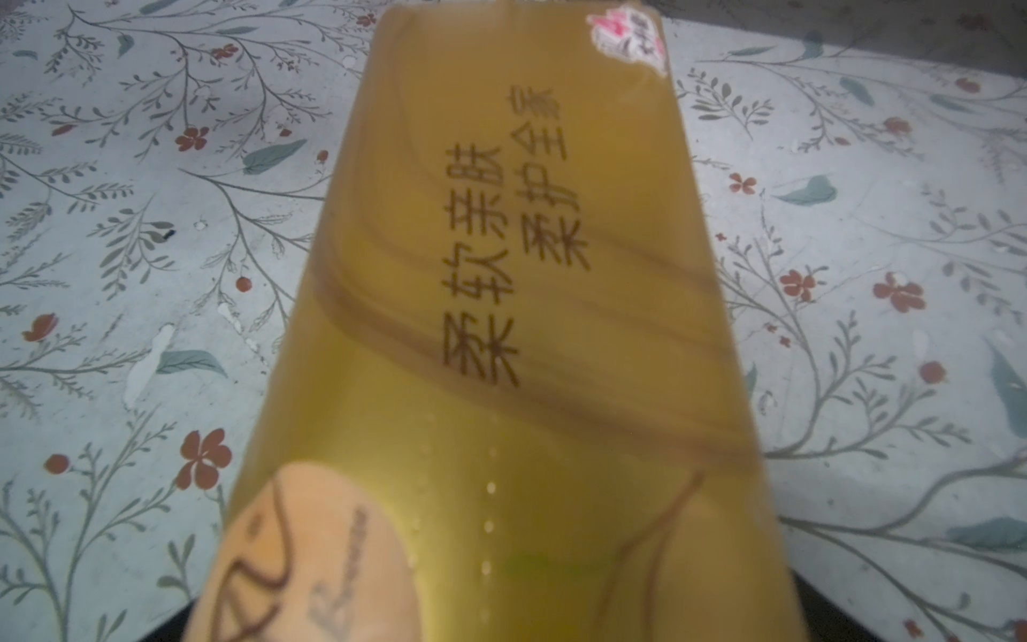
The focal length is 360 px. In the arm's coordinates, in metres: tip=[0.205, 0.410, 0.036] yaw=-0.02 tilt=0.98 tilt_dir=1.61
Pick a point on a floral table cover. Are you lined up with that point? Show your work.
Floral table cover: pixel (176, 108)
Where the gripper would land if it went straight down: (516, 522)
Error right in the picture ≈ -0.195 m
Error up in the picture ≈ 0.195 m
Picture right, in the arm's axes = (cos(yaw), sin(yaw)) = (cos(-0.02), sin(-0.02)) = (1.000, -0.020)
Picture up, in the arm's axes = (-sin(yaw), cos(yaw)) = (0.020, 1.000)
Move = error right × picture right + error up × picture up = -0.195 × (1.000, -0.020) + 0.195 × (0.020, 1.000) = (-0.191, 0.199) m
Target = tip + move = (0.205, 0.410) + (-0.191, 0.199) = (0.014, 0.609) m
Length of the move = √((-0.191)² + 0.199²) = 0.276 m
Lined up (within 0.02 m)? 0.276 ≥ 0.02, so no
